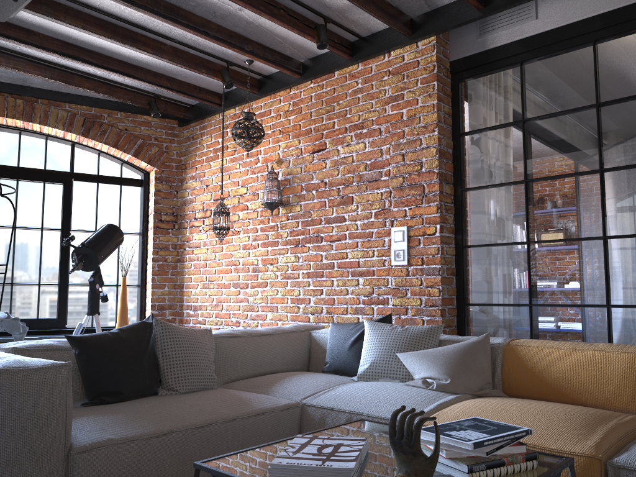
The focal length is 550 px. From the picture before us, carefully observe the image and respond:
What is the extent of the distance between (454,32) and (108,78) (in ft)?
9.52

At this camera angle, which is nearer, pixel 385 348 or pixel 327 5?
pixel 385 348

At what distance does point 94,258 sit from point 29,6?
5.80 feet

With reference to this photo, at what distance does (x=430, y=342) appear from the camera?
2995mm

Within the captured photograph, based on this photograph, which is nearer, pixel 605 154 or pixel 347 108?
pixel 605 154

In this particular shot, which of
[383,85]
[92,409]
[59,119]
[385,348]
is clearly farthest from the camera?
[59,119]

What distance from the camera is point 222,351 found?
3193 millimetres

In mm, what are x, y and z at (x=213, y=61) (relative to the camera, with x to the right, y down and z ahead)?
(-832, -1438, 4379)

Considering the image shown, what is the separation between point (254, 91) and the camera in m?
4.70

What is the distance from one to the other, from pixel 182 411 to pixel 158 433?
0.77ft

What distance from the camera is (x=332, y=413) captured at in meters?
2.51

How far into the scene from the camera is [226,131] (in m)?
5.07

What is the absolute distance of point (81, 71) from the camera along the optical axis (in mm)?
4563

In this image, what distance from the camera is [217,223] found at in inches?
178

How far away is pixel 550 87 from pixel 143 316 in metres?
4.15

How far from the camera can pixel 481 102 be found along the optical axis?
3.59m

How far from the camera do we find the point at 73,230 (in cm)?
527

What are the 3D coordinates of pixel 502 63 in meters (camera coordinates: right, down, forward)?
(1.17, -1.14, 3.49)

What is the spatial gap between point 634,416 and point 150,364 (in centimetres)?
215

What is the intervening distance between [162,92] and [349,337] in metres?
3.07

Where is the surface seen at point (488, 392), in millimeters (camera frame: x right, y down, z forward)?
(805, 709, 2600)

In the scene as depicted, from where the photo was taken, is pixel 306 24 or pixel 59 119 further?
pixel 59 119

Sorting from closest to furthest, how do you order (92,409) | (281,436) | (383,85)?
(92,409) < (281,436) < (383,85)
